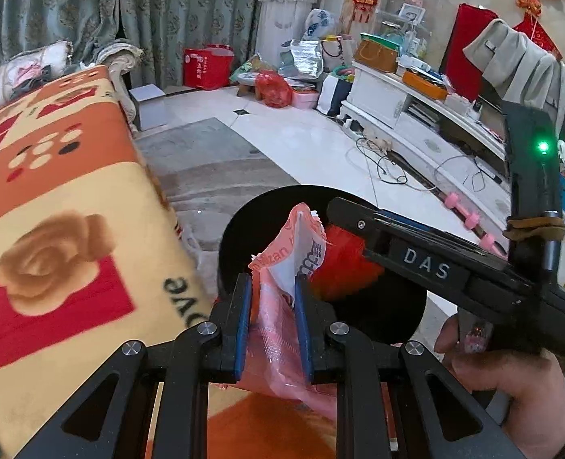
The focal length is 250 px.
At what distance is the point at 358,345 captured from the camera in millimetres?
68

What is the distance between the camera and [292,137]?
136.5 cm

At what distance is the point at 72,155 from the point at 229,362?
34.4 centimetres

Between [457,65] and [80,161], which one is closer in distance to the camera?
[80,161]

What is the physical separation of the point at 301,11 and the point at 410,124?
1364 mm

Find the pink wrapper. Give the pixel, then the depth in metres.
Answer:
(291, 266), 0.113 metres

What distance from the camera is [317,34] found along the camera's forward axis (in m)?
1.520

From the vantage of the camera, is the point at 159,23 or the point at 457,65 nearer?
the point at 457,65

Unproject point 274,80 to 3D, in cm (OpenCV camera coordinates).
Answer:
(-4.7, -106.3, 155.6)

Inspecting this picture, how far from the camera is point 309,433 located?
11.4 centimetres

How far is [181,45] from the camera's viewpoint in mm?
1486

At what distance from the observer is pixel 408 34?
1.131m

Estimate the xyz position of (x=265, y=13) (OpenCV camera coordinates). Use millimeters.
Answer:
(-119, -1866, 1540)

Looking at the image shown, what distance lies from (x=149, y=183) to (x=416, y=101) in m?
1.548

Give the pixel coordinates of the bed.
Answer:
(53, 209)

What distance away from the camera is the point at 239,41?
177.2 cm

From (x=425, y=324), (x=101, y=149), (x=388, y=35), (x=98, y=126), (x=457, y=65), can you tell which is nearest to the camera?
(x=101, y=149)

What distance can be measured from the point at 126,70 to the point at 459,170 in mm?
1839

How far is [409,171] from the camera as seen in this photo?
1.354 metres
